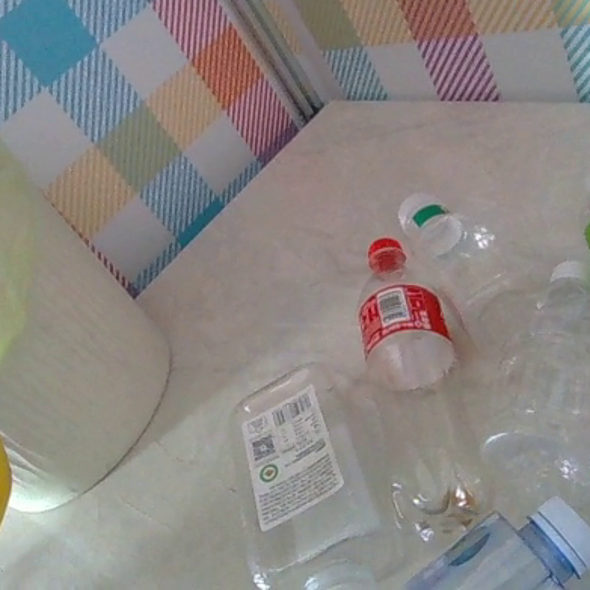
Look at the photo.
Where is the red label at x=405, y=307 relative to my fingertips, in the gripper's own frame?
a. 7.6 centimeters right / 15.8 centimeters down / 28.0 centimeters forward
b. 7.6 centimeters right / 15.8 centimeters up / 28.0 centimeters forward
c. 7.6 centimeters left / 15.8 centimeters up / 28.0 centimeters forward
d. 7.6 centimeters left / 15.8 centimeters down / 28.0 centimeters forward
a.
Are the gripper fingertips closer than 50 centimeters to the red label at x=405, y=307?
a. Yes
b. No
a.
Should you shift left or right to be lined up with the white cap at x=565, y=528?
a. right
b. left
a.
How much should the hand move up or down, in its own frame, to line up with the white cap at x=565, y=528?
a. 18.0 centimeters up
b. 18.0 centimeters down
b.
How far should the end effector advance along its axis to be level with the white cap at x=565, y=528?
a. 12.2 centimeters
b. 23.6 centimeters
a.
